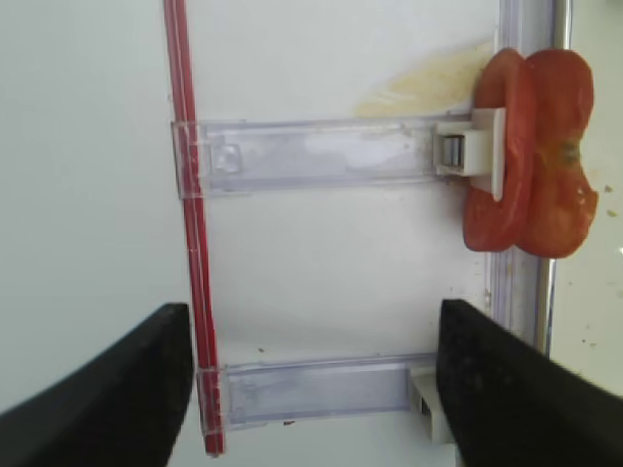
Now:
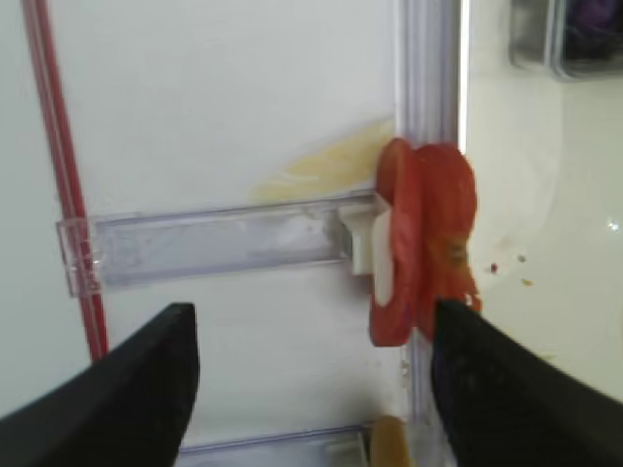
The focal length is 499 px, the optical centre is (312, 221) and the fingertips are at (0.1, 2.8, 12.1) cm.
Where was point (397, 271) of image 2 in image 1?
[508, 170]
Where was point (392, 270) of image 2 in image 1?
[503, 168]
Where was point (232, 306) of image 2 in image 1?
[325, 221]
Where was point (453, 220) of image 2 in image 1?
[569, 116]
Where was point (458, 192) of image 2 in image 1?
[575, 87]
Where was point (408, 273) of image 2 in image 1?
[521, 168]
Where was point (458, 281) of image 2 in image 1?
[570, 180]
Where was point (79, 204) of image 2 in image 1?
[190, 108]
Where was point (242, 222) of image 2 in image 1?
[343, 135]
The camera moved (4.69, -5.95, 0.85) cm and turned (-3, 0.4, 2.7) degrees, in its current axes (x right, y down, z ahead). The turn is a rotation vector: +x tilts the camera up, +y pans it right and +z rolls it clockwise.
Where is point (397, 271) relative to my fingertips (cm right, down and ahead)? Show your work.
In image 1: (508, 170)
Lens distortion: small
Without the rotation = (508, 170) rotated by (3, -0.4, -2.7) degrees = (502, 134)
Disparity in y = 134 - 271 = -137 px
Pixels from centre = 134 - 221 = -87 px
Depth = (focal length * move down - pixels from centre * move ahead) / disparity = (499 * (-5.95) - (-87) * 0.85) / (-137) = (-2969.05 - (-73.95)) / (-137) = -2895.1 / (-137) = 21.1 cm
Right of the camera = (x - centre x) * depth / focal length = (397 - 312) * 21.1 / 499 = 3.6 cm
Down from the camera = (y - centre y) * depth / focal length = (271 - 221) * 21.1 / 499 = 2.1 cm
From the fingertips = (right, down, depth) - fingertips = (3.6, 2.1, 21.1) - (0.1, 2.8, 12.1) = (3.5, -0.7, 9.0) cm
Would the fingertips close on that exact spot? no
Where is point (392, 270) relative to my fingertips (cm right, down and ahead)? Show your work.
In image 1: (503, 168)
Lens distortion: small
Without the rotation = (503, 168) rotated by (3, -0.4, -2.7) degrees = (497, 133)
Disparity in y = 133 - 270 = -137 px
Pixels from centre = 133 - 221 = -88 px
Depth = (focal length * move down - pixels from centre * move ahead) / disparity = (499 * (-5.95) - (-88) * 0.85) / (-137) = (-2969.05 - (-74.8)) / (-137) = -2894.25 / (-137) = 21.1 cm
Right of the camera = (x - centre x) * depth / focal length = (392 - 312) * 21.1 / 499 = 3.4 cm
Down from the camera = (y - centre y) * depth / focal length = (270 - 221) * 21.1 / 499 = 2.1 cm
From the fingertips = (right, down, depth) - fingertips = (3.4, 2.1, 21.1) - (0.1, 2.8, 12.1) = (3.3, -0.7, 9.0) cm
Would the fingertips close on that exact spot? no
